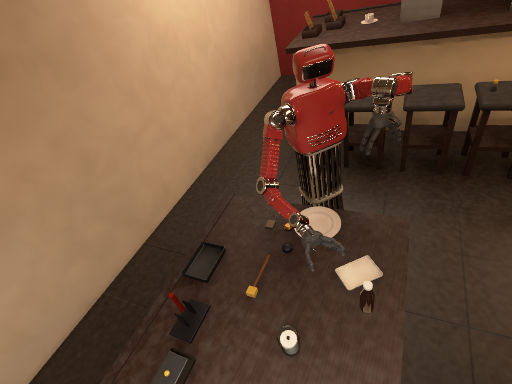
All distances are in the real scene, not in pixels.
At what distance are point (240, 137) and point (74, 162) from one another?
2301mm

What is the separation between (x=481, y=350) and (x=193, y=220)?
2.441 meters

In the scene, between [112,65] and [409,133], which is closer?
[112,65]

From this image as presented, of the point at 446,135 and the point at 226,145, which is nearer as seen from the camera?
the point at 446,135

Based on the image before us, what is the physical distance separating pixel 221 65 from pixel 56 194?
101.43 inches

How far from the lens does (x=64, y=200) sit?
215.4 cm

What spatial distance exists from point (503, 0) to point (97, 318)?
4668mm

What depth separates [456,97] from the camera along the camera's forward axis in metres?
2.335

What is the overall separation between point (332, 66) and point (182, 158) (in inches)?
89.37

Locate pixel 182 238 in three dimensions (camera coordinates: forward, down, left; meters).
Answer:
(2.832, 0.458, 0.724)

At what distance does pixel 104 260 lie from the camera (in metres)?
2.517

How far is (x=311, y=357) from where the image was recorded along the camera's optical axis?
1.121 m

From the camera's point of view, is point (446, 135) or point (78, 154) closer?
point (78, 154)

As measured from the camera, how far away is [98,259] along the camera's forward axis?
2.464 m

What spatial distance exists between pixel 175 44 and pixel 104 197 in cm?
173.6

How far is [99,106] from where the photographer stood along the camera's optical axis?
232.1cm

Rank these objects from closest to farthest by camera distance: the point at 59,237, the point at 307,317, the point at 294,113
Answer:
the point at 307,317 < the point at 294,113 < the point at 59,237

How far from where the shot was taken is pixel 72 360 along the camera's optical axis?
212.9cm

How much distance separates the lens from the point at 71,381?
2.014 meters

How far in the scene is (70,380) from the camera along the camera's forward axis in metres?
2.021

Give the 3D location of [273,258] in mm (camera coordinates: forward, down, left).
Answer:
(1508, 349, -92)

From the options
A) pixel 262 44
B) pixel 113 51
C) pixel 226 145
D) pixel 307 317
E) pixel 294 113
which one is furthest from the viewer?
pixel 262 44

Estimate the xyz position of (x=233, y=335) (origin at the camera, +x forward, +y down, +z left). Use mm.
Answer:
(1252, 625, 98)
